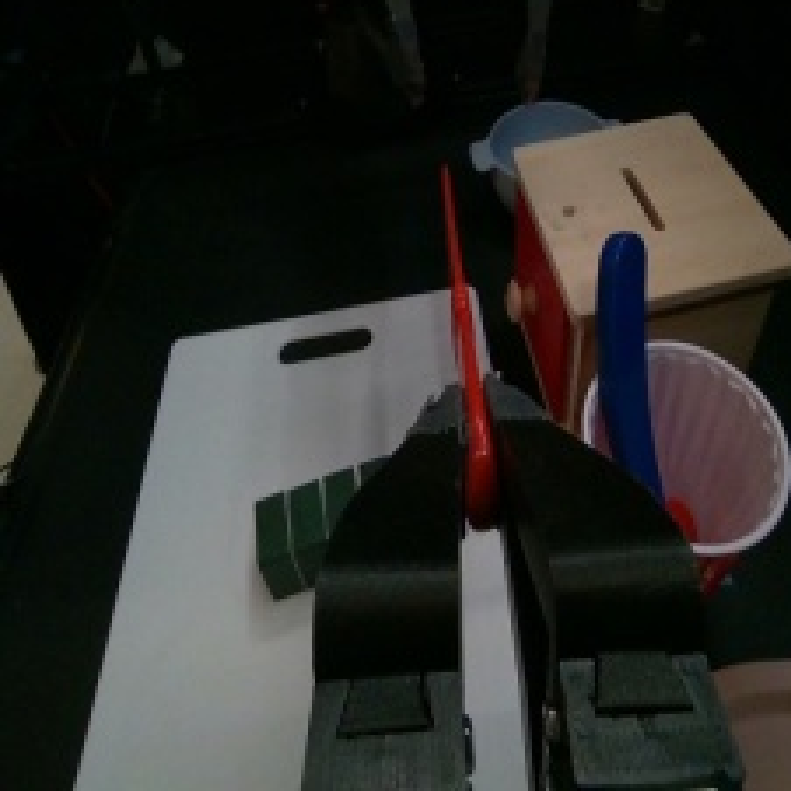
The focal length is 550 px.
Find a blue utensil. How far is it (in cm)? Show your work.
Pixel: (624, 257)
Edge pixels: (601, 370), (646, 367)
Span in the image = sqrt((646 - 601)**2 + (370 - 367)**2) = 45 px
Actual span ~ 2.5 cm
Depth = focal length * actual span / span in the image = 550 * 2.5 / 45 = 30.6 cm
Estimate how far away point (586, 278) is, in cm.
34.2
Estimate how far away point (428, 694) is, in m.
0.071
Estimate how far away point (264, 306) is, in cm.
51.9
